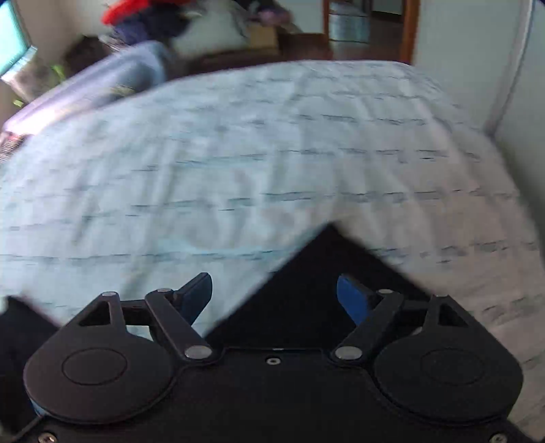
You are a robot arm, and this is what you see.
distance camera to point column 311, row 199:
0.22 metres
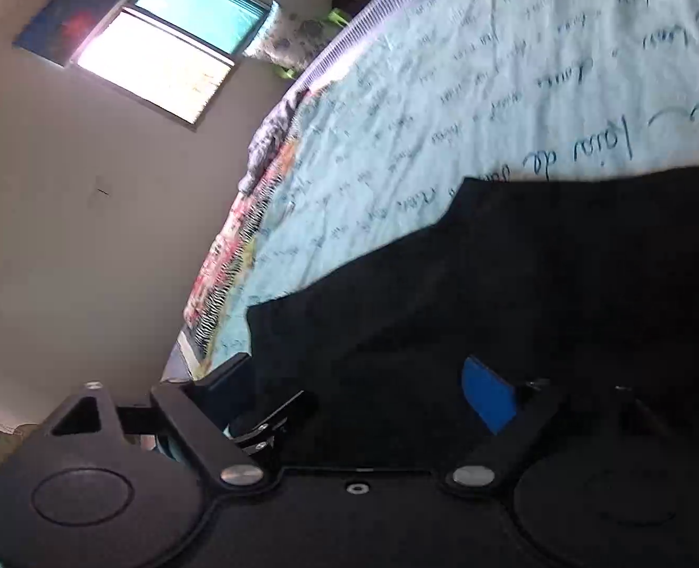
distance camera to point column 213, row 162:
2.50 metres
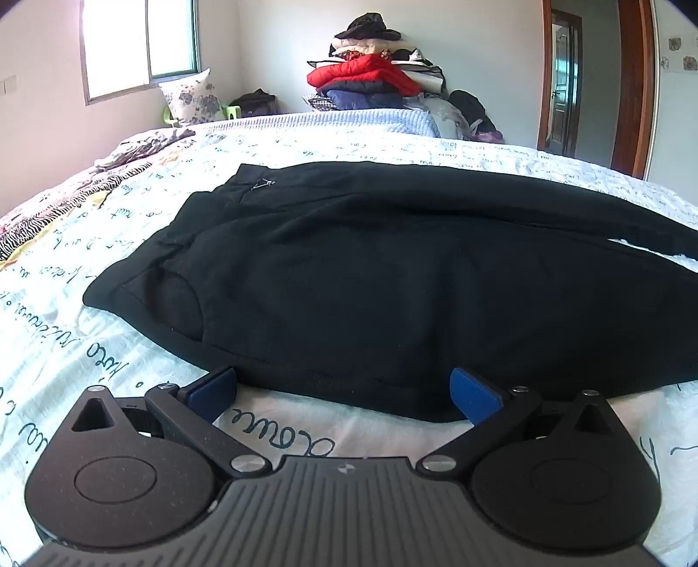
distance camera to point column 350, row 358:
0.16 metres
